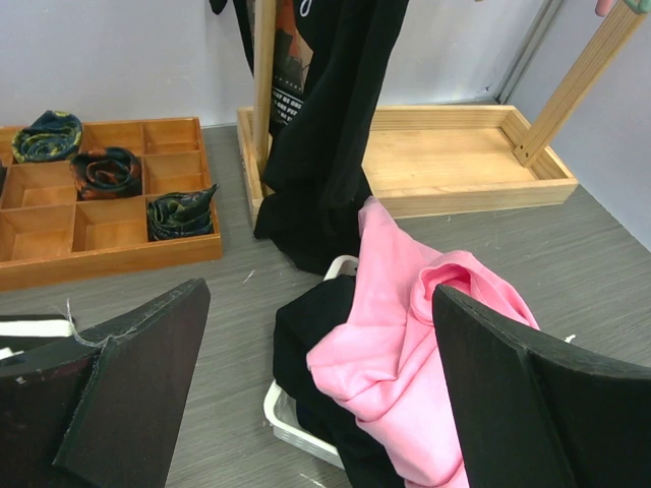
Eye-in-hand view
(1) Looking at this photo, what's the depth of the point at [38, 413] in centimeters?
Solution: about 6 cm
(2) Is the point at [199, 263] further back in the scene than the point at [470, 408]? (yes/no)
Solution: yes
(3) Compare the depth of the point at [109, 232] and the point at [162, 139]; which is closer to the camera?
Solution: the point at [109, 232]
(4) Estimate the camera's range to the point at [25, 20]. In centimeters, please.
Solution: about 52 cm
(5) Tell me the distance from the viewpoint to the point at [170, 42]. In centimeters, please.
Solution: about 61 cm
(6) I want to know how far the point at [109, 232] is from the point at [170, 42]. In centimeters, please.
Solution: about 31 cm
